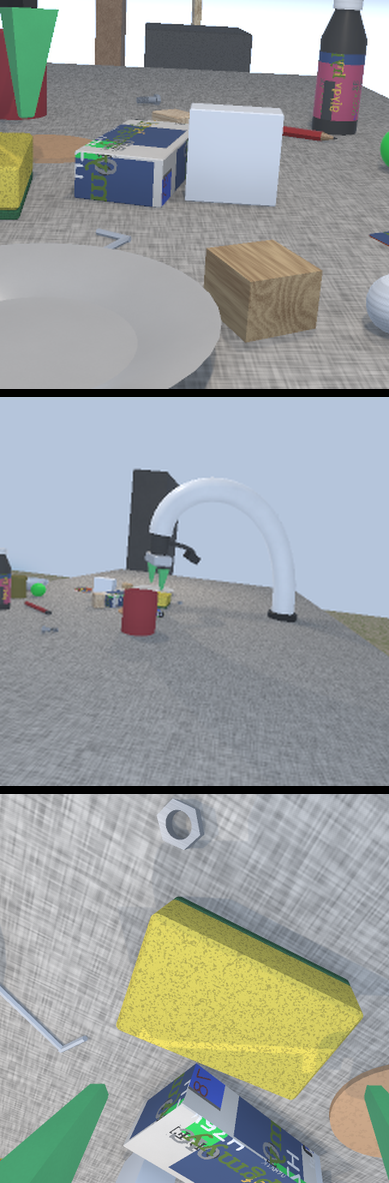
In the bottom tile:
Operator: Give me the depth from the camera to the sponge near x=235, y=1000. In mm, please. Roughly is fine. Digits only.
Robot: 130
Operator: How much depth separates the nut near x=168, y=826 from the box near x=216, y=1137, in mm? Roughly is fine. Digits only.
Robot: 50
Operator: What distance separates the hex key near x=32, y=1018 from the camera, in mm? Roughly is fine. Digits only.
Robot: 208
